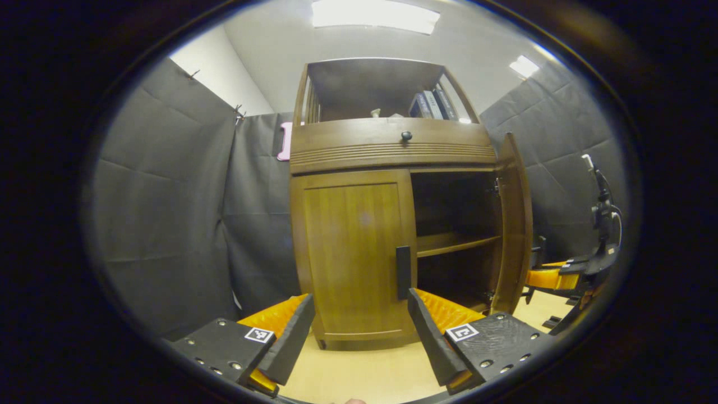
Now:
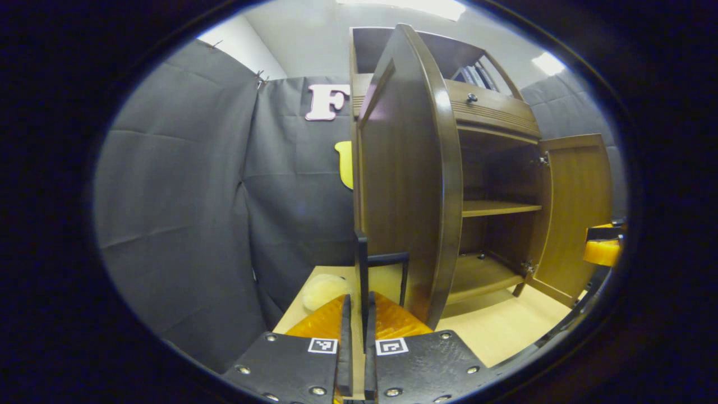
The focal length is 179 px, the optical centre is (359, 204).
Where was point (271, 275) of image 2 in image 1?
[252, 307]
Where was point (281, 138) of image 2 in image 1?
[255, 177]
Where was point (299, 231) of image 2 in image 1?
[274, 268]
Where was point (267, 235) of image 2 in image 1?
[246, 270]
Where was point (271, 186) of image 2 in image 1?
[247, 224]
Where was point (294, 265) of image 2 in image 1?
[272, 295]
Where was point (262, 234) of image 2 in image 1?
[242, 269]
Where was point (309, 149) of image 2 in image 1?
[280, 189]
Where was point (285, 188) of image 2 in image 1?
[259, 227]
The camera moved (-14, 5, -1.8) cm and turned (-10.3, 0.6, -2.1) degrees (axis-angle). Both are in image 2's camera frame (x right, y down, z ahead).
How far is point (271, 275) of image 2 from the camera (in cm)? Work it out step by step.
In image 1: (252, 307)
Lens distortion: too large to triangulate
Depth ≈ 82.1 cm
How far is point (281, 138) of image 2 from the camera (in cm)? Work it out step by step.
In image 1: (255, 177)
Lens distortion: too large to triangulate
Depth ≈ 74.5 cm
